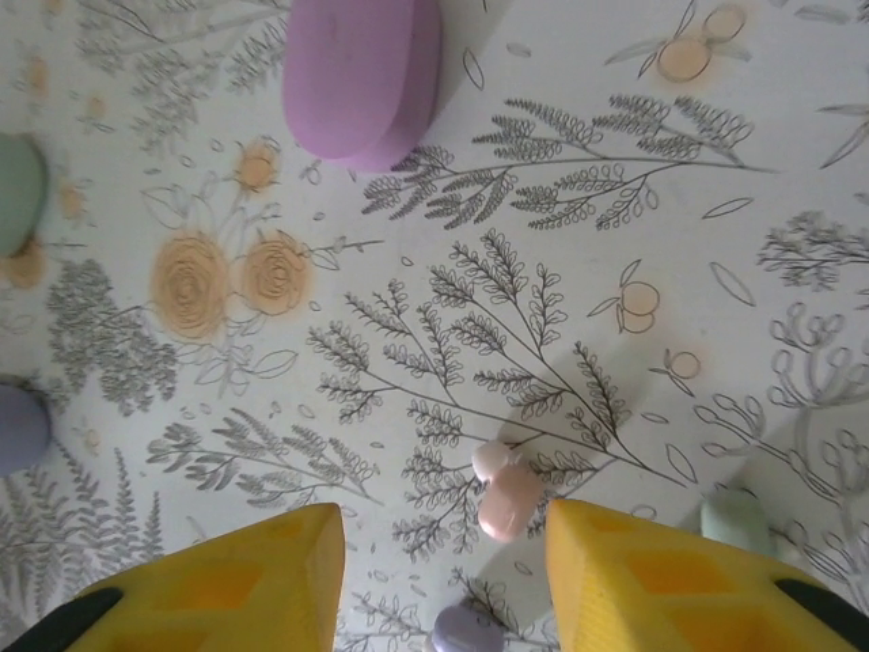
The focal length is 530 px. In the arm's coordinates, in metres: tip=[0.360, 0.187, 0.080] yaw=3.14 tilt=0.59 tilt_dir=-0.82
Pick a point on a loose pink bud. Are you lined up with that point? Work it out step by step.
Loose pink bud: pixel (505, 500)
Spot straight below the gripper: (536, 443)
Gap right in the image ~ -0.005 m
Gap up in the image ~ -0.013 m
Image right, in the arm's axes = (cos(yaw), sin(yaw)) = (cos(3.14), sin(3.14)) = (-1.000, 0.002)
Image up, in the arm's axes = (-sin(yaw), cos(yaw)) = (-0.002, -1.000)
Move = gap right * image right + gap up * image up = -0.005 * (-1.000, 0.002) + (-0.013) * (-0.002, -1.000) = (0.005, 0.013) m
New position = tip + move = (0.360, 0.187) + (0.005, 0.013) = (0.365, 0.200) m
Length of the move = sqrt(0.005**2 + 0.013**2) = 0.014 m
Lined up (within 0.02 m)? 0.014 < 0.02, so yes
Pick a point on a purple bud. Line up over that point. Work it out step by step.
Purple bud: pixel (462, 628)
Spot straight below the gripper: (536, 443)
Gap right in the image ~ -0.021 m
Gap up in the image ~ -0.056 m
Image right, in the arm's axes = (cos(yaw), sin(yaw)) = (cos(3.14), sin(3.14)) = (-1.000, 0.002)
Image up, in the arm's axes = (-sin(yaw), cos(yaw)) = (-0.002, -1.000)
Move = gap right * image right + gap up * image up = -0.021 * (-1.000, 0.002) + (-0.056) * (-0.002, -1.000) = (0.021, 0.056) m
New position = tip + move = (0.360, 0.187) + (0.021, 0.056) = (0.381, 0.243) m
Length of the move = sqrt(0.021**2 + 0.056**2) = 0.060 m
Already lined up (within 0.02 m)? 0.060 >= 0.02, so no
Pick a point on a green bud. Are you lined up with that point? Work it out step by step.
Green bud: pixel (737, 519)
Spot straight below the gripper: (536, 443)
Gap right in the image ~ 0.050 m
Gap up in the image ~ -0.012 m
Image right, in the arm's axes = (cos(yaw), sin(yaw)) = (cos(3.14), sin(3.14)) = (-1.000, 0.002)
Image up, in the arm's axes = (-sin(yaw), cos(yaw)) = (-0.002, -1.000)
Move = gap right * image right + gap up * image up = 0.050 * (-1.000, 0.002) + (-0.012) * (-0.002, -1.000) = (-0.050, 0.012) m
New position = tip + move = (0.360, 0.187) + (-0.050, 0.012) = (0.310, 0.199) m
Length of the move = sqrt((-0.050)**2 + 0.012**2) = 0.051 m
Lined up (within 0.02 m)? 0.051 >= 0.02, so no
